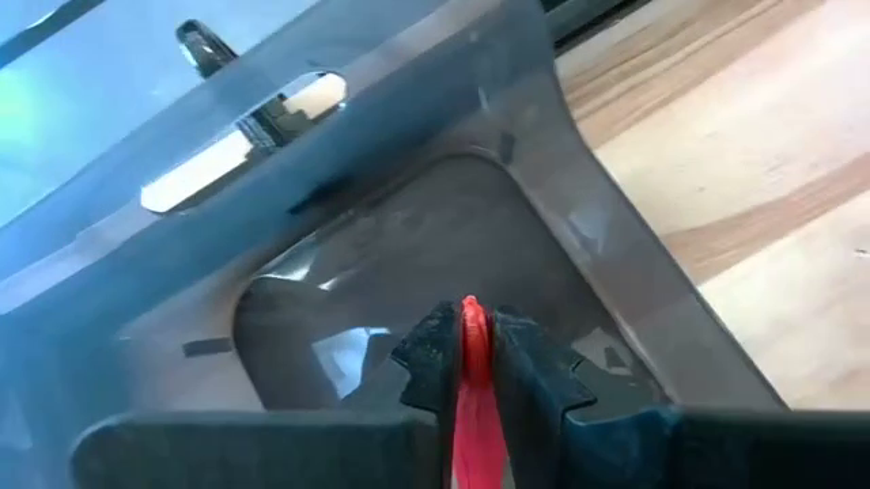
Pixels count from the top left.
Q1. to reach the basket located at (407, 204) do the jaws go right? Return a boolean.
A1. false

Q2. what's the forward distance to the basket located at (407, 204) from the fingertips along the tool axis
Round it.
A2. roughly 0.06m

